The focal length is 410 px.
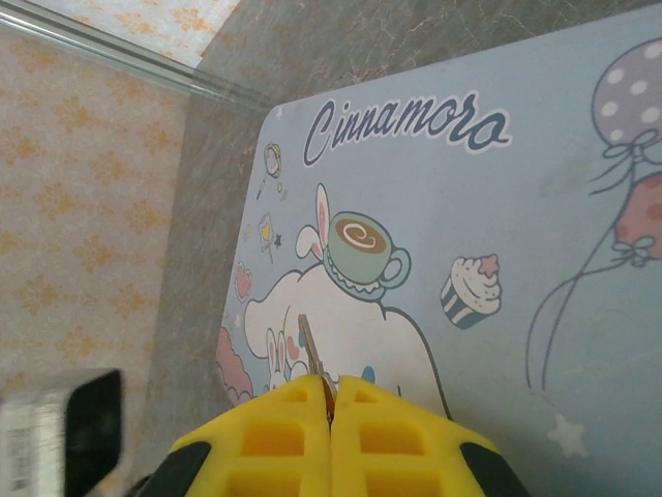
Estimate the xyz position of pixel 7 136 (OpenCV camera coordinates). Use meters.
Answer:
(-0.478, -0.159, 0.585)

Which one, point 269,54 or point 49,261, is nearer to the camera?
point 269,54

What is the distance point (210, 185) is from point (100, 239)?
0.278 metres

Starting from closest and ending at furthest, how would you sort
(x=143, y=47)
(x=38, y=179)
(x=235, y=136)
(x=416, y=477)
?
(x=416, y=477)
(x=235, y=136)
(x=38, y=179)
(x=143, y=47)

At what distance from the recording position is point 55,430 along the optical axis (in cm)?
14.4

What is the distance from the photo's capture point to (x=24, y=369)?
1.905ft

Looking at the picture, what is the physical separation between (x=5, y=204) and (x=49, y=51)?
0.806 ft

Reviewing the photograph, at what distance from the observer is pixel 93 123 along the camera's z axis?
0.649 m

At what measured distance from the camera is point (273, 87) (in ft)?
1.247

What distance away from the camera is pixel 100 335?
639 mm

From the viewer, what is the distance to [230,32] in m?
0.532

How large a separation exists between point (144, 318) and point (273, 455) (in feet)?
2.235

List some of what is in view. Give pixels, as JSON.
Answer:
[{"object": "thin key", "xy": [309, 347]}]

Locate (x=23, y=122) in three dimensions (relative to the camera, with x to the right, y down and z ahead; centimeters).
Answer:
(-46.4, -18.2, 59.6)

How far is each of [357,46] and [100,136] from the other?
1.813 ft

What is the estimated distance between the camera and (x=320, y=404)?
77 millimetres

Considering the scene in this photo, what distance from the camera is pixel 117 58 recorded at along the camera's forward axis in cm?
65.4

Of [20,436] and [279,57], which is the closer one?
[20,436]
